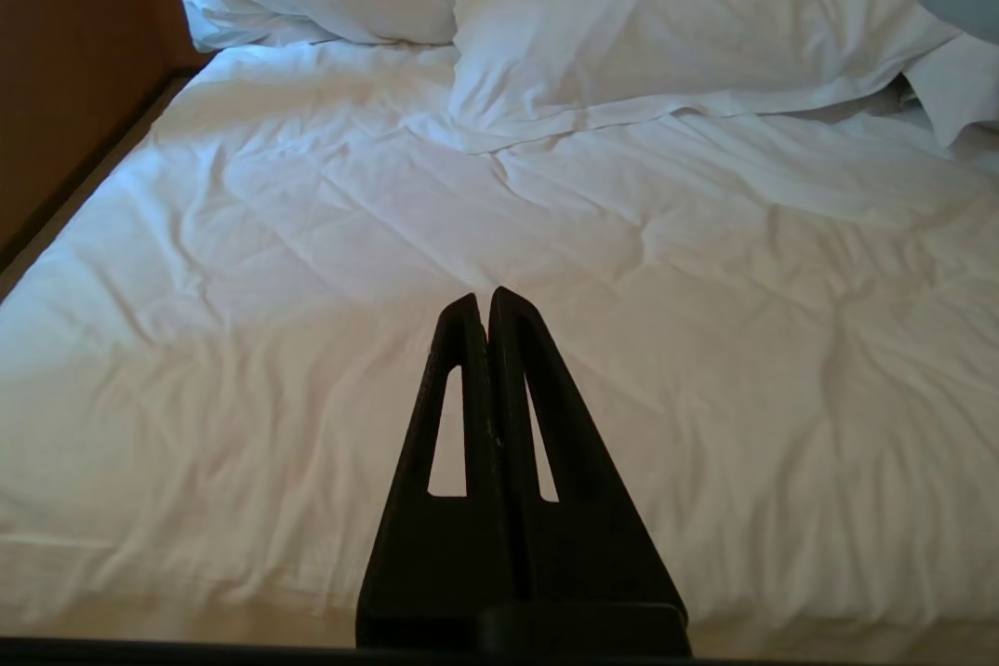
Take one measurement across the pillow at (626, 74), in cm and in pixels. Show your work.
Actual span ≈ 61.4 cm
Opposite edges: (456, 74), (896, 74)
Apparent span = 896 - 456 = 440 px
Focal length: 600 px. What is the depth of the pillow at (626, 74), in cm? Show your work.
Depth = focal length · actual span / apparent span = 600 · 61.4 / 440 = 83.7 cm
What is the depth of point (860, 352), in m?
0.52
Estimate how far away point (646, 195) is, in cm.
71.4
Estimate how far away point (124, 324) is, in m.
0.57
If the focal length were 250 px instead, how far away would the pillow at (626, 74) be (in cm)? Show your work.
Depth = focal length · actual span / apparent span = 250 · 61.4 / 440 = 34.9 cm
